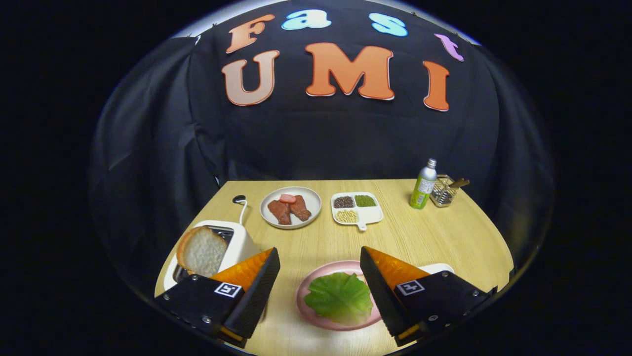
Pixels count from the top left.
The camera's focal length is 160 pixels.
depth order the table at [434, 237] vs the green bottle at [423, 185] - farther ... the green bottle
the surface at [324, 175] depth ... 796 mm
depth at the white toaster at [237, 242] ... 206 mm
measured depth of the leafy greens at [339, 296] ... 246 mm
the white toaster at [237, 242] / the leafy greens at [339, 296] distance ... 230 mm
the green bottle at [423, 185] / the table at [434, 237] distance ... 190 mm
the surface at [226, 284] distance to camera ... 64 mm
camera depth of the surface at [249, 226] ... 446 mm
